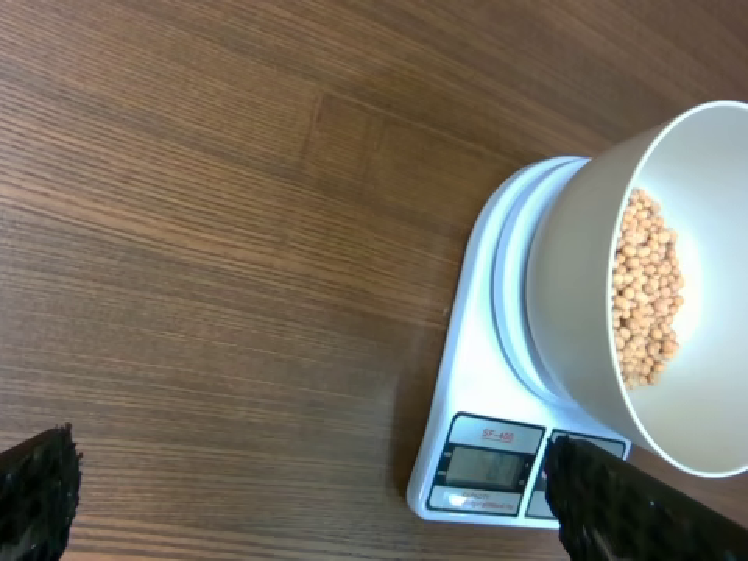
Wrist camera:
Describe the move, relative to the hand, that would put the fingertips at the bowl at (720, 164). Right by 0.207 m, up by 0.012 m, forward by 0.192 m.
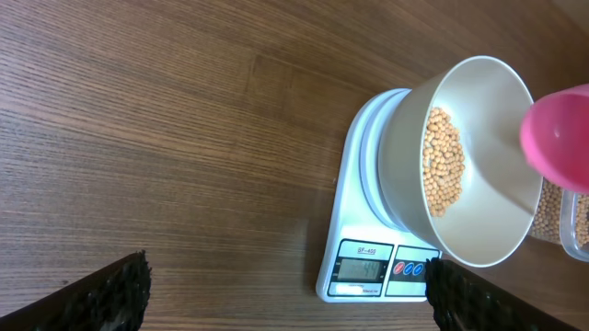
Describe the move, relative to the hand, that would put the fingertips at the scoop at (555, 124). Right by 0.190 m, up by 0.005 m, forward by 0.136 m.
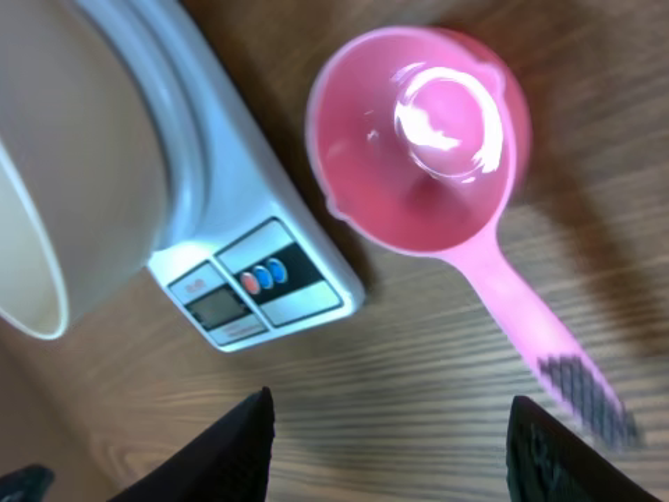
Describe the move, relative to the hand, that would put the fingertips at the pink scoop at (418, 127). Right by 0.010 m, up by 0.043 m, forward by 0.096 m.
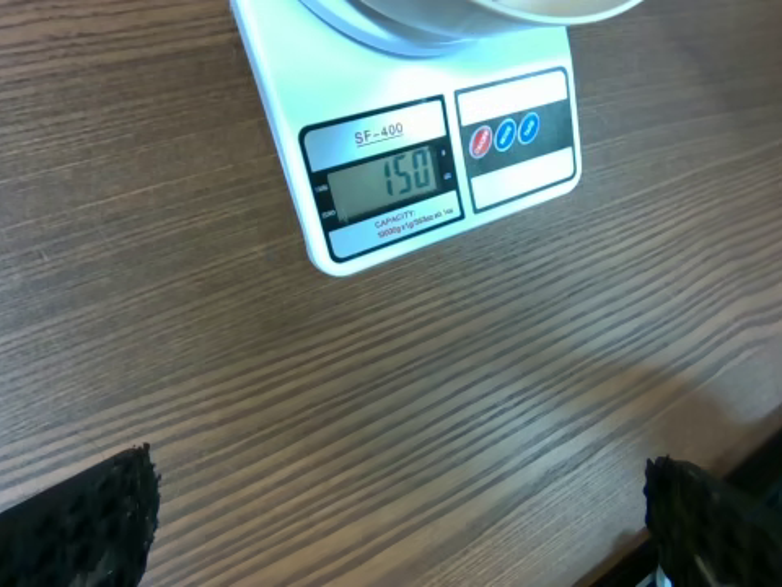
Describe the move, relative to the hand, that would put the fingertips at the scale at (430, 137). Right by 0.007 m, up by 0.033 m, forward by 0.161 m.
